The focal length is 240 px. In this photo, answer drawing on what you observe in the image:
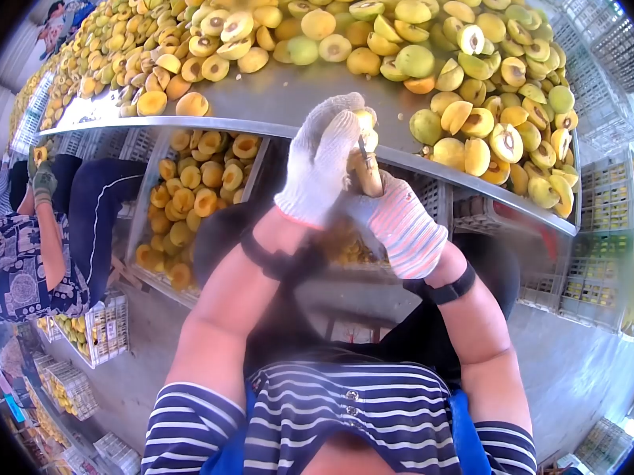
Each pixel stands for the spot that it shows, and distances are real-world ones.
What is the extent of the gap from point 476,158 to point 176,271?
28.30 inches

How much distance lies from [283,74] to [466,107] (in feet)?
1.133

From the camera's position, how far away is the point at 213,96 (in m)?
0.419

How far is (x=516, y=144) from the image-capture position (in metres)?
0.277

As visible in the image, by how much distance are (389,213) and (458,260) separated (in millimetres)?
101

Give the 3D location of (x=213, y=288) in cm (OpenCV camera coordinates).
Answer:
(-12.5, 6.1, 27.1)

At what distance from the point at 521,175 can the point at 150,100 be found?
0.787 metres

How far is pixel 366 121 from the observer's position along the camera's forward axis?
223mm

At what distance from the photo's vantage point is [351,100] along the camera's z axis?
211 mm

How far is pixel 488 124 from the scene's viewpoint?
0.910 feet

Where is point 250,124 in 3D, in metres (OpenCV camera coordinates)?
(-0.107, -0.179, 0.347)

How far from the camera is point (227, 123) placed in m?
0.347

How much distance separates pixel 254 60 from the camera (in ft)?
1.256

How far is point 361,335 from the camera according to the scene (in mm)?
748

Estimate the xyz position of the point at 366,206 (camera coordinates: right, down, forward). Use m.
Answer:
(0.051, -0.032, 0.249)

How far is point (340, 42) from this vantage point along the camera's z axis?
0.344m
